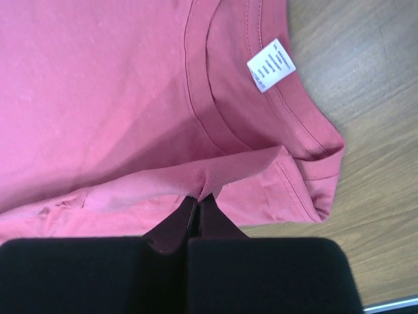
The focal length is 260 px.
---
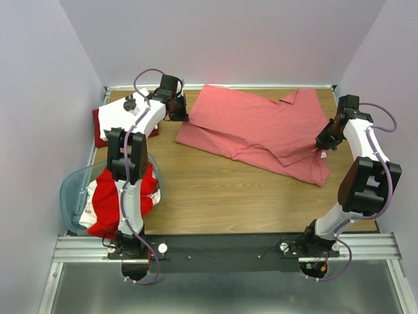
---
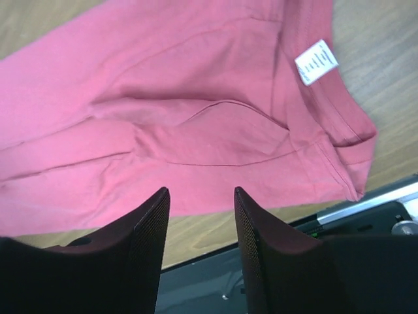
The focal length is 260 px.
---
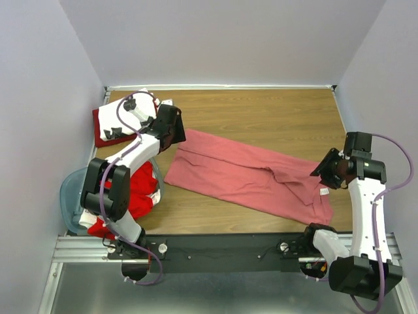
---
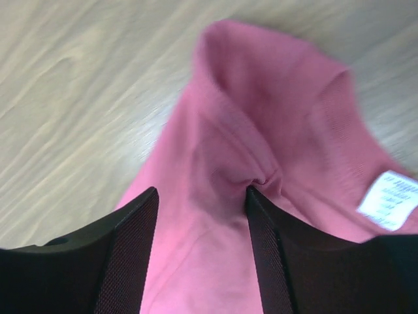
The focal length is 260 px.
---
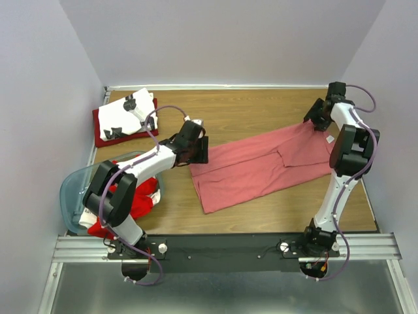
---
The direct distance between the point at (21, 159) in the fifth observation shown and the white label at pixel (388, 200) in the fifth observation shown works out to 27.2 centimeters.
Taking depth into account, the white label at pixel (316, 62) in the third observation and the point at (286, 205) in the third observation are 16.3 centimeters apart.
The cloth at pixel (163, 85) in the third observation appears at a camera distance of 28.7 centimeters.
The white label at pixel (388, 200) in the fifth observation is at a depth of 14.1 centimeters.
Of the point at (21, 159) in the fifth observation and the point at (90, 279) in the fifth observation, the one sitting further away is the point at (21, 159) in the fifth observation.
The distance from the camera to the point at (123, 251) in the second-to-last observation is 9.3 centimeters.
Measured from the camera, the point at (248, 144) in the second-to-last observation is 14.0 centimeters away.
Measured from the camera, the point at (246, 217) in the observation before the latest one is 15.7 centimeters away.
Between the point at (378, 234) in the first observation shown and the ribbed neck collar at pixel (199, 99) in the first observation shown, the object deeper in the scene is the point at (378, 234) in the first observation shown.
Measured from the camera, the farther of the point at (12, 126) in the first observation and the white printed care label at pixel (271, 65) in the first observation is the point at (12, 126) in the first observation.
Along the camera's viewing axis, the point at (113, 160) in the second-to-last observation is 19.1 centimeters out.
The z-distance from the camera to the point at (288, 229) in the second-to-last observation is 8.5 centimeters.
